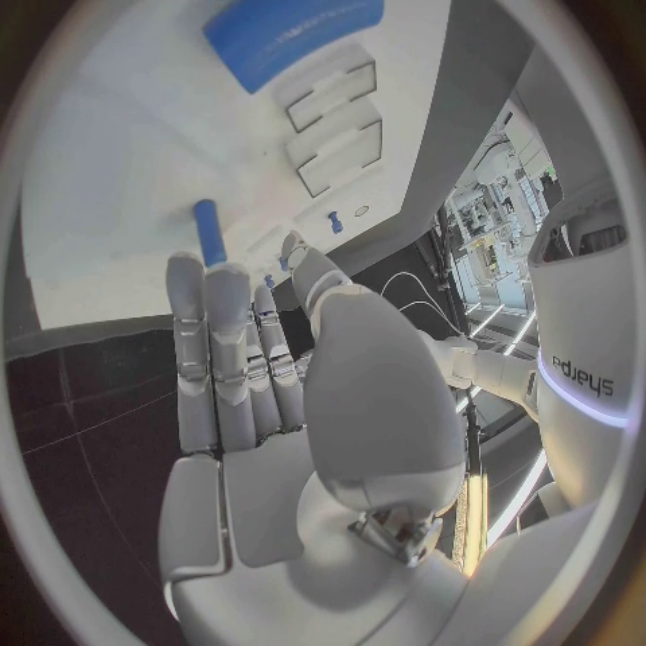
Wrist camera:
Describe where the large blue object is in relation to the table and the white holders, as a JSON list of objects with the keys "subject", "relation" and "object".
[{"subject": "large blue object", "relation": "on", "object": "white table"}, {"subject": "large blue object", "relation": "next to", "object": "white holders"}]
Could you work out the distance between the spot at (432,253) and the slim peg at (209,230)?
Approximately 84.4 cm.
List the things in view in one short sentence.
A grey robot hand, a white table with blue cylindrical pieces, white holders and a large blue object, and a white robot body are in view.
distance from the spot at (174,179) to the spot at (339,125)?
I'd say 10.9 cm.
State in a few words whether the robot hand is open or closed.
Open, fingers mostly extended
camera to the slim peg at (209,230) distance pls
Looks like 10.2 cm.
